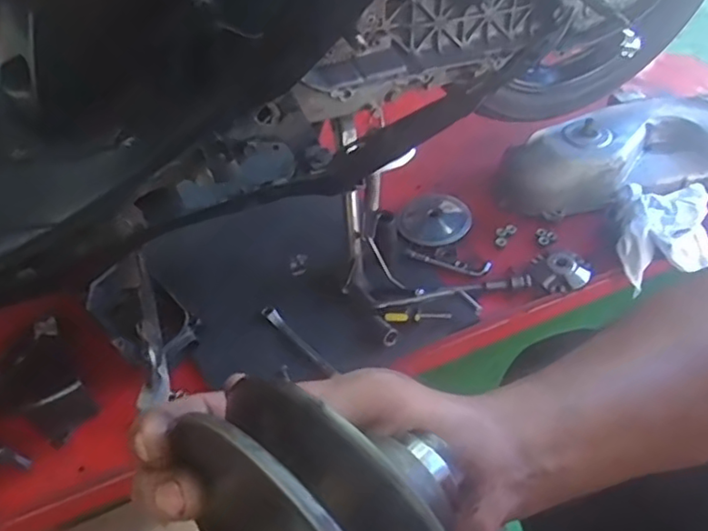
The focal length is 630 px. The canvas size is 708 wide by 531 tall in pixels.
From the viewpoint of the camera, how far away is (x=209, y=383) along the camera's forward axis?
2.598 ft

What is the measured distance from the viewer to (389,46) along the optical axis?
0.735m

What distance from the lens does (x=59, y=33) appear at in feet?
1.904

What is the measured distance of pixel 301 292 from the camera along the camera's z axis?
0.875 meters

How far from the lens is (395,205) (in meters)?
1.064

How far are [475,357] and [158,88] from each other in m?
0.564

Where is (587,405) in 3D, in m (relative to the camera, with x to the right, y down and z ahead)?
(0.106, 0.063, 0.274)

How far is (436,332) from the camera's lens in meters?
0.785

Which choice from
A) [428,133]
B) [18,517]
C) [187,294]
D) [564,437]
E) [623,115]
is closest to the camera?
[564,437]

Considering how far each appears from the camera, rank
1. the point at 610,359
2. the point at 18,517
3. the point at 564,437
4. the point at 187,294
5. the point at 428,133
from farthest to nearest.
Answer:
the point at 187,294, the point at 18,517, the point at 428,133, the point at 610,359, the point at 564,437

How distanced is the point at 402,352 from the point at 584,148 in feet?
1.356

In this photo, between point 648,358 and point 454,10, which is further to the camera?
point 454,10

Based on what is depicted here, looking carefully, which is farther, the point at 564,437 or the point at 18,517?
the point at 18,517

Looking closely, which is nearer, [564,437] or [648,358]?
[564,437]

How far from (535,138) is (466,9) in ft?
0.788

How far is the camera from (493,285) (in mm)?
828

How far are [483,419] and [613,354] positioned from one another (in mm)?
93

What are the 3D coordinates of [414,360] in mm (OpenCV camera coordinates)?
(78, 120, 783)

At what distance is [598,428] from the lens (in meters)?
0.272

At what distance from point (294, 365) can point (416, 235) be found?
31.3 centimetres

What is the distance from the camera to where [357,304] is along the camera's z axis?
87.1cm

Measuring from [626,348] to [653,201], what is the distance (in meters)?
0.610

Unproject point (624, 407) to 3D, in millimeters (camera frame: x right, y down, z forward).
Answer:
(125, 66, 279)
